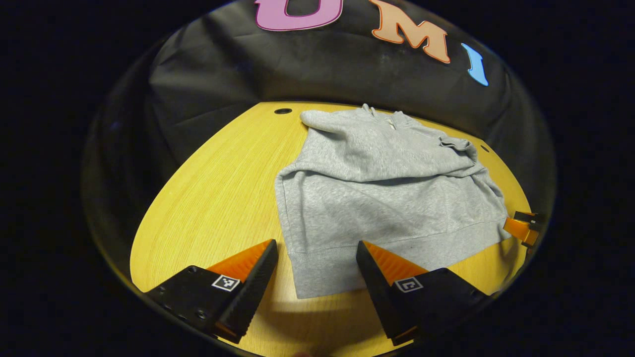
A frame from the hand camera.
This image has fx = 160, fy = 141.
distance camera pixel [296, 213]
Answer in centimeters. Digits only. 17
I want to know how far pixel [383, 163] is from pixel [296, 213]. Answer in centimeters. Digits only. 14
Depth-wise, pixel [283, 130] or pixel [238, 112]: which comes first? pixel [283, 130]
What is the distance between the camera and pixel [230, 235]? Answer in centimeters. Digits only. 15
